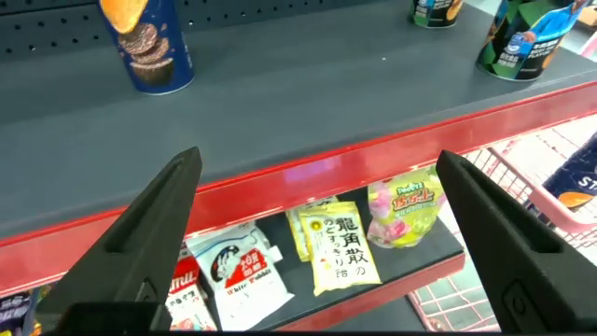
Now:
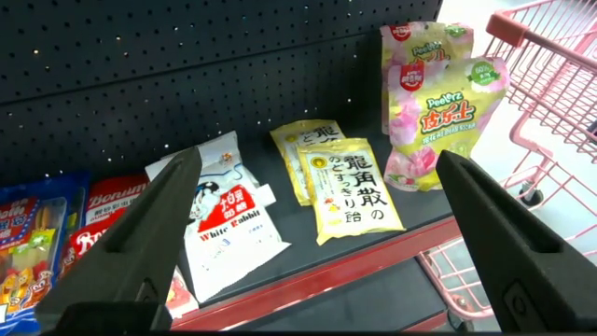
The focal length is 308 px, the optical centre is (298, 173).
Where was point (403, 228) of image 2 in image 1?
[380, 281]
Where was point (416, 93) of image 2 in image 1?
[389, 184]
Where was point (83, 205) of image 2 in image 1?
hidden
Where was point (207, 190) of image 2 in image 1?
[230, 253]
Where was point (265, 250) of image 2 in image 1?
[275, 300]
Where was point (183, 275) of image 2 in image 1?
[215, 322]
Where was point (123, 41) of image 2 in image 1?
hidden
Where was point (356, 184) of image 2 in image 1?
[345, 245]
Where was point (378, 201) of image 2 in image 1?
[361, 259]
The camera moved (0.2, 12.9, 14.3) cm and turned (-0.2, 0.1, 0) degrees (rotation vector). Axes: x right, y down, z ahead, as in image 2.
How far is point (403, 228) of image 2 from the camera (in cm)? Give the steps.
Same point in image 1: (380, 281)
Lens distortion: small
With the camera's turn undone = (380, 281) rotated by (0.2, -0.1, 0) degrees = (379, 280)
Disparity in y = 280 - 228 = 52 px
Pixels from centre = 280 - 173 = 107 px
Depth = (focal length × move down - pixels from centre × move ahead) / disparity = (308 × 12.9 - 107 × 14.3) / 52 = (3973.2 - 1530.1) / 52 = 2443.1 / 52 = 47.0 cm
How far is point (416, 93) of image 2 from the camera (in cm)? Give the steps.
Same point in image 1: (389, 184)
Lens distortion: small
With the camera's turn undone = (389, 184) rotated by (0.2, -0.1, 0) degrees = (388, 183)
Disparity in y = 183 - 93 = 90 px
Pixels from centre = 183 - 173 = 10 px
Depth = (focal length × move down - pixels from centre × move ahead) / disparity = (308 × 12.9 - 10 × 14.3) / 90 = (3973.2 - 143) / 90 = 3830.2 / 90 = 42.6 cm
